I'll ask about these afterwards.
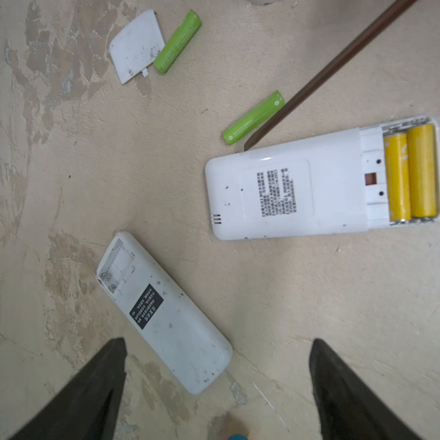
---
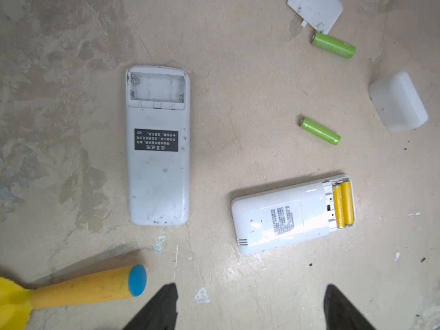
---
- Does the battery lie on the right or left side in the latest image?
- Right.
